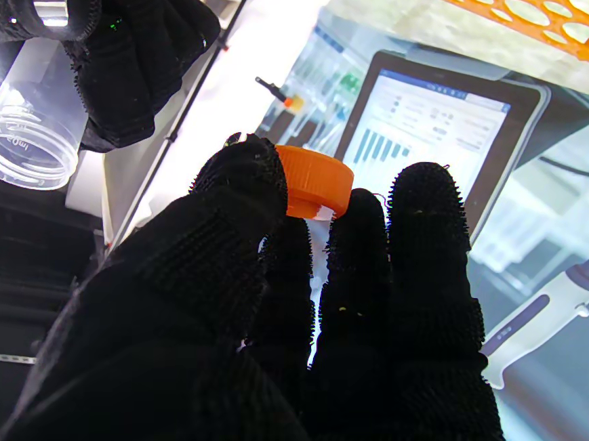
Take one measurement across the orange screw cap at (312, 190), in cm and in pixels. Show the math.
Actual size: about 2.4 cm
Edges: (310, 219), (315, 151)
Apparent size = sqrt((315 - 310)^2 + (219 - 151)^2) = 68 px
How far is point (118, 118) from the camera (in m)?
0.14
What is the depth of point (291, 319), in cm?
13.8
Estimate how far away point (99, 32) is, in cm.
11.9
